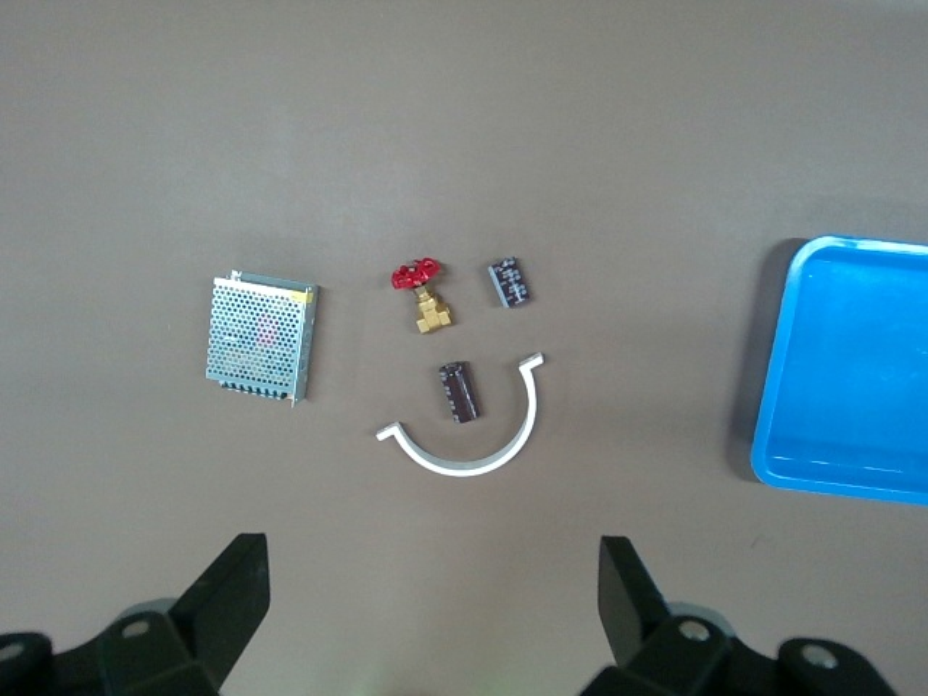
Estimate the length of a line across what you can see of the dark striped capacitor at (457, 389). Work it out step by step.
True size ~ 6.4 cm
Opposite edges: (452, 363), (465, 421)
Size in pixels = sqrt((465 - 452)**2 + (421 - 363)**2) = 59 px
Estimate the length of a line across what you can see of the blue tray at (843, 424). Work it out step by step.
True size ~ 26.2 cm
Opposite edges: (837, 493), (864, 239)
Size in pixels = sqrt((864 - 837)**2 + (493 - 239)**2) = 255 px
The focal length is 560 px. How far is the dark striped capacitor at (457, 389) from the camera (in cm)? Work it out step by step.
Depth = focal length * true size / size in pixels = 560 * 6.4 / 59 = 60.7 cm
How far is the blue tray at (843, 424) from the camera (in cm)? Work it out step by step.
Depth = focal length * true size / size in pixels = 560 * 26.2 / 255 = 57.5 cm
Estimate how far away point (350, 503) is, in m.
0.657
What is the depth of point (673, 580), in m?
0.650
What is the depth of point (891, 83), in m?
0.548
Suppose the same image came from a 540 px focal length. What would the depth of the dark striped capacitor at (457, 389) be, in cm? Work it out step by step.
Depth = focal length * true size / size in pixels = 540 * 6.4 / 59 = 58.6 cm
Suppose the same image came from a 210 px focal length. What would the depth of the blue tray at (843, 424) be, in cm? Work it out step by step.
Depth = focal length * true size / size in pixels = 210 * 26.2 / 255 = 21.6 cm
